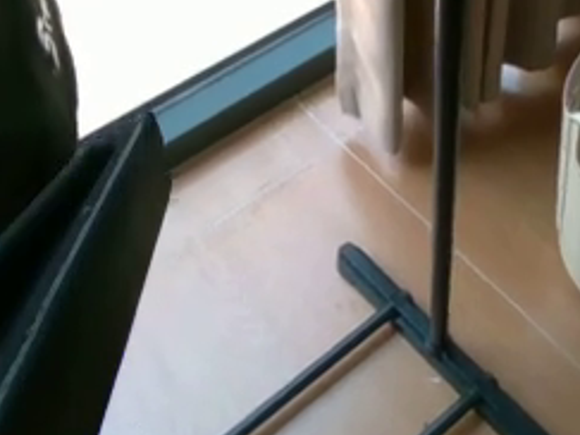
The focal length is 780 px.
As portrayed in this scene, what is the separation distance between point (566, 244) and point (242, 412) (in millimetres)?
502

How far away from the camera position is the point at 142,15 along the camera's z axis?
1239 mm

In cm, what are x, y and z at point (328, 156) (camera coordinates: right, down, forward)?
(6.7, -10.5, 132.4)

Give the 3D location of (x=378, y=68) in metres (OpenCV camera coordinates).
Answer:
(0.131, -0.221, 1.133)

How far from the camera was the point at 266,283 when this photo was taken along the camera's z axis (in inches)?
47.23

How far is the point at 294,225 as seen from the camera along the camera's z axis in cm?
125.2

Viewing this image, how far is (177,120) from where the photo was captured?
132.6 cm

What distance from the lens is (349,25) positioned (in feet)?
3.716

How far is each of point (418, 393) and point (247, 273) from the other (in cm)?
32.1

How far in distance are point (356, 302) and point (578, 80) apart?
45.2 cm

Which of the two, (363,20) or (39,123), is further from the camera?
(363,20)

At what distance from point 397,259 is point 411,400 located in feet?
0.733

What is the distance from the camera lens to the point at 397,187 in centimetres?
126.7

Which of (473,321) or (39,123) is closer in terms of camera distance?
(39,123)

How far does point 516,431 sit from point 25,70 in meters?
0.762

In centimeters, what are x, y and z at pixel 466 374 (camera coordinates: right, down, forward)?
(23.8, 20.9, 104.1)

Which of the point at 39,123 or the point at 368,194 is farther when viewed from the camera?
the point at 368,194

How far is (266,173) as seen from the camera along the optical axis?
132.1 centimetres

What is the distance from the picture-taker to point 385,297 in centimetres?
112.3

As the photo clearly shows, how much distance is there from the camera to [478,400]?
1.021 m

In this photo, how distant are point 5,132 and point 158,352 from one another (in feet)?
2.375
